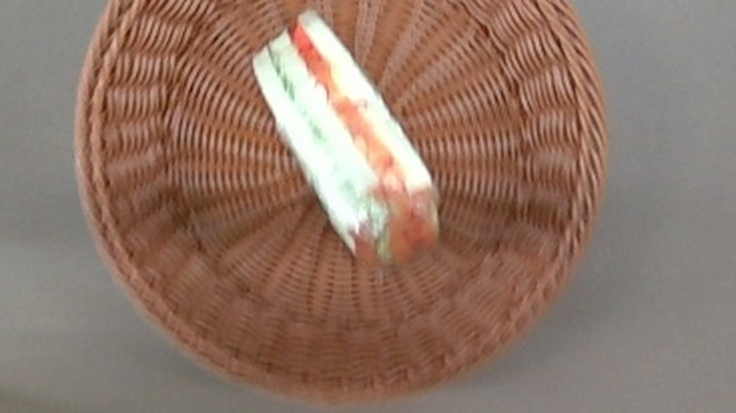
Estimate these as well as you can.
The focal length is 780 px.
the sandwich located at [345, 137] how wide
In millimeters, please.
53
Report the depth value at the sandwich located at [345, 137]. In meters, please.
0.380
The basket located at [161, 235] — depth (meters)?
0.470
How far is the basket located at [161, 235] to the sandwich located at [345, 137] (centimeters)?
15.4
